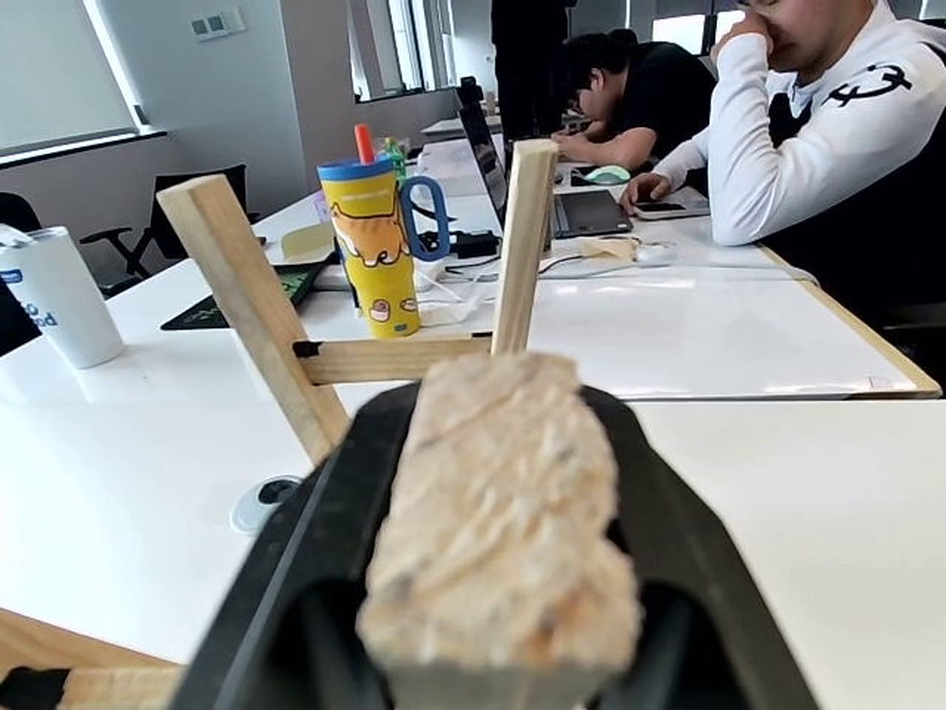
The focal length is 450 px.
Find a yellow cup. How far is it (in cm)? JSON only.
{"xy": [373, 213], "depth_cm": 48.9}
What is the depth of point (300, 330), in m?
0.266
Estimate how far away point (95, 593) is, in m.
0.300
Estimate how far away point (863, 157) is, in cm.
59.4
